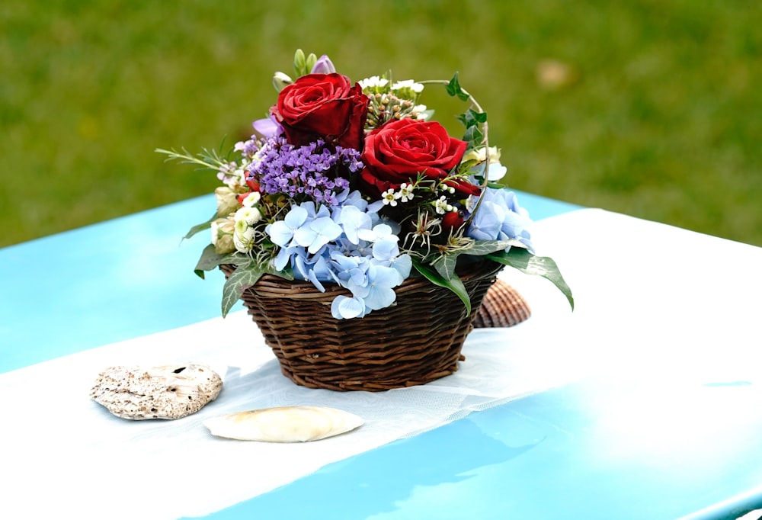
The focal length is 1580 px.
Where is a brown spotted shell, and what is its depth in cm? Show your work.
Pixel: (501, 307)
Opposite edges: (474, 318), (523, 299)
Apparent size = sqrt((523 - 474)^2 + (318 - 299)^2) = 53 px
Real size: about 3.7 cm
Depth = focal length * real size / apparent size = 1580 * 3.7 / 53 = 110.3 cm
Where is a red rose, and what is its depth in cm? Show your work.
Pixel: (411, 155)
Opposite edges: (363, 157), (462, 155)
Apparent size = sqrt((462 - 363)^2 + (157 - 155)^2) = 99 px
Real size: about 5.9 cm
Depth = focal length * real size / apparent size = 1580 * 5.9 / 99 = 94.2 cm
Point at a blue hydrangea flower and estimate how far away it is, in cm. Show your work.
Pixel: (343, 251)
Opposite edges: (283, 216), (399, 284)
Apparent size = sqrt((399 - 283)^2 + (284 - 216)^2) = 134 px
Real size: about 7.9 cm
Depth = focal length * real size / apparent size = 1580 * 7.9 / 134 = 93.1 cm
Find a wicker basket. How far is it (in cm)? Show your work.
Pixel: (369, 337)
Opposite edges: (262, 332), (470, 330)
Apparent size = sqrt((470 - 262)^2 + (332 - 330)^2) = 208 px
Real size: about 12.9 cm
Depth = focal length * real size / apparent size = 1580 * 12.9 / 208 = 98.0 cm
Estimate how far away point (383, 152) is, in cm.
93.9
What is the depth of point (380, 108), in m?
0.998
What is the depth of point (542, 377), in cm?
102.1
